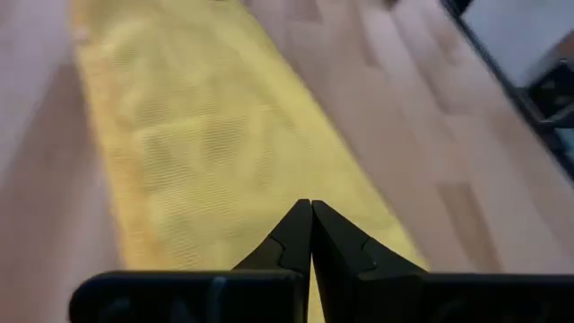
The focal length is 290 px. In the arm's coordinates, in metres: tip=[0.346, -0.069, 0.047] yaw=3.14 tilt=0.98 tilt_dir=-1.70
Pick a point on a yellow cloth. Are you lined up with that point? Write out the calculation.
Yellow cloth: at (206, 143)
Where the gripper would land if it went straight down: (286, 264)
Error right in the picture: about -0.054 m
Error up in the picture: about 0.077 m
Picture right, in the arm's axes = (cos(yaw), sin(yaw)) = (cos(3.14), sin(3.14)) = (-1.000, 0.002)
Picture up, in the arm's axes = (-sin(yaw), cos(yaw)) = (-0.002, -1.000)
Move = error right * picture right + error up * picture up = -0.054 * (-1.000, 0.002) + 0.077 * (-0.002, -1.000) = (0.054, -0.077) m
Goal = tip + move = (0.346, -0.069) + (0.054, -0.077) = (0.400, -0.146) m
Length of the move = sqrt(0.054^2 + (-0.077)^2) = 0.094 m
Lined up (within 0.02 m)? 0.094 >= 0.02, so no
